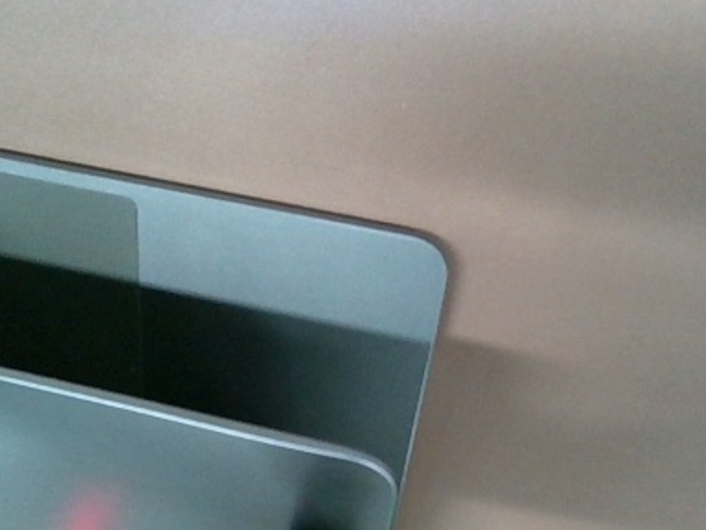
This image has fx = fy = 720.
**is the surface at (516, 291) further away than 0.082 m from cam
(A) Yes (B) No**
A

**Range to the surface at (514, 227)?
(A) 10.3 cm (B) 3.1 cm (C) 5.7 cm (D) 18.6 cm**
D

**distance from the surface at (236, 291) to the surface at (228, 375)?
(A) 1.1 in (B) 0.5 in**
A

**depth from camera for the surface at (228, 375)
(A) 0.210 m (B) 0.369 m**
A

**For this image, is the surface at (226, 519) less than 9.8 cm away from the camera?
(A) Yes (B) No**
B

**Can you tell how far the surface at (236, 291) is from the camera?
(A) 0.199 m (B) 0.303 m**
A

